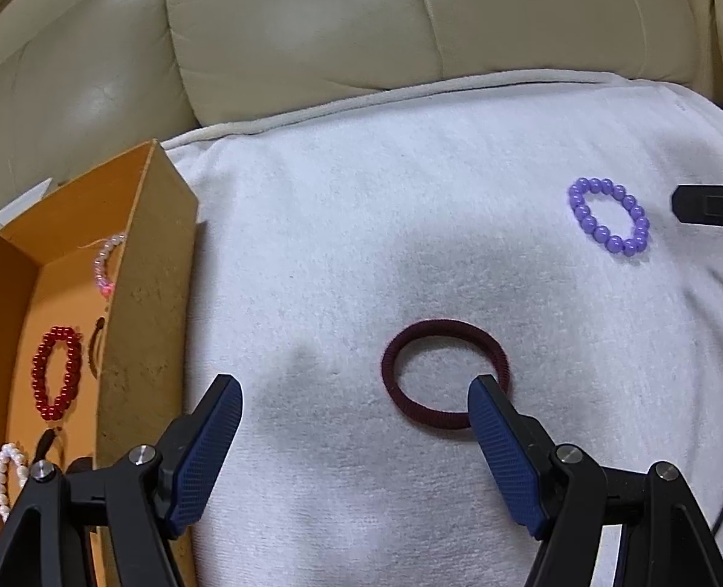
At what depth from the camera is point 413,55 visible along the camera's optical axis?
0.895 ft

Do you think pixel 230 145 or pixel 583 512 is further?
pixel 230 145

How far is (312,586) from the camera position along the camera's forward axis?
11.6 cm

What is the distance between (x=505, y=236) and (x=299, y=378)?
127 mm

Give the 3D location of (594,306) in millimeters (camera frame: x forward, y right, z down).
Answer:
(156, 114, 7)

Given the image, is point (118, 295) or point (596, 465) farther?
point (118, 295)

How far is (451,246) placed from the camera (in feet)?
0.617

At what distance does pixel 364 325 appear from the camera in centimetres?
17.2

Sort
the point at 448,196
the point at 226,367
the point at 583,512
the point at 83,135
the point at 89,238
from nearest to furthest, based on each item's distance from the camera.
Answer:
the point at 583,512 < the point at 226,367 < the point at 448,196 < the point at 89,238 < the point at 83,135

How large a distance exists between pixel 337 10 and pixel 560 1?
22.3cm

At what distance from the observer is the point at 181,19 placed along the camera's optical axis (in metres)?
0.273

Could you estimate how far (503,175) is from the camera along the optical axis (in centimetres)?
21.3

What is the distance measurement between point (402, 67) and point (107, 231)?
281mm

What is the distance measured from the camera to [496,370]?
0.487 ft

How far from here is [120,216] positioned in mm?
229

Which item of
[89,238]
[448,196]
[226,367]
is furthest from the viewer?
[89,238]

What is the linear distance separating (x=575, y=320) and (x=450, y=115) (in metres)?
0.191

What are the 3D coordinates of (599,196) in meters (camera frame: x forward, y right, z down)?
(0.193, 0.150, -0.060)

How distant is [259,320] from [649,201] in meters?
0.256

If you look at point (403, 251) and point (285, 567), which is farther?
point (403, 251)

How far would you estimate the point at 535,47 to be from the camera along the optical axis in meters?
0.268

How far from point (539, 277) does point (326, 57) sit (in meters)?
0.255

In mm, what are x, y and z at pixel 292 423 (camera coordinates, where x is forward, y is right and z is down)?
(154, -30, 57)
